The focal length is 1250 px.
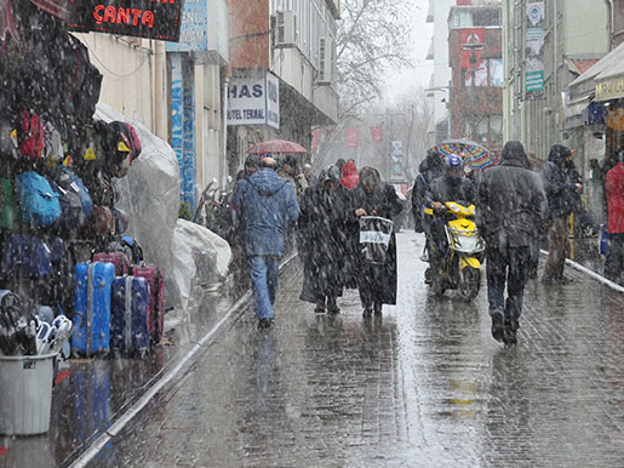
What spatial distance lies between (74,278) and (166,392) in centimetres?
173

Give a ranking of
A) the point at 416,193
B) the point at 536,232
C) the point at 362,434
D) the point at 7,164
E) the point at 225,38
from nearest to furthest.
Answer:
the point at 362,434 < the point at 7,164 < the point at 536,232 < the point at 416,193 < the point at 225,38

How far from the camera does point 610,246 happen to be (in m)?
18.3

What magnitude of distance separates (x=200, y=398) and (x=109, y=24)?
4.25 m

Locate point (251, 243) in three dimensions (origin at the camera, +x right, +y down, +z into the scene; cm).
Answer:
(-63, 9, 1303)

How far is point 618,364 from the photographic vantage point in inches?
403

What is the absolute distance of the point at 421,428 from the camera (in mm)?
7698

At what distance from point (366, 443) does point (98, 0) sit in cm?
580

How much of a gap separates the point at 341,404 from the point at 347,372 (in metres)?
1.39

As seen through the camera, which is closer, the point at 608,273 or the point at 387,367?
the point at 387,367

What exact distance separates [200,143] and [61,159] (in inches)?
585

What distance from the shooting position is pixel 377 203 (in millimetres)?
14020

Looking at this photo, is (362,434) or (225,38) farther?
(225,38)

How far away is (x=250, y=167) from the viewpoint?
43.5 ft

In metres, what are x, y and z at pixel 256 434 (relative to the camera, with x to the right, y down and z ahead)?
(-0.34, 1.21, 7.56)

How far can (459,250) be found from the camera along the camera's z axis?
586 inches

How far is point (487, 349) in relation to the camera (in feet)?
36.5

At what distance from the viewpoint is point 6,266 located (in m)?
9.28

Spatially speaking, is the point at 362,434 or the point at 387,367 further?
the point at 387,367

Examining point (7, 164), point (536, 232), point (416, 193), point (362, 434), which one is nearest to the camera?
point (362, 434)

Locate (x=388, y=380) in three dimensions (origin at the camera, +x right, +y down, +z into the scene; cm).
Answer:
(58, 111, 953)

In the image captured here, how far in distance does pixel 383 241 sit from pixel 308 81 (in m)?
27.4

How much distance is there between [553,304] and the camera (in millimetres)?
14916
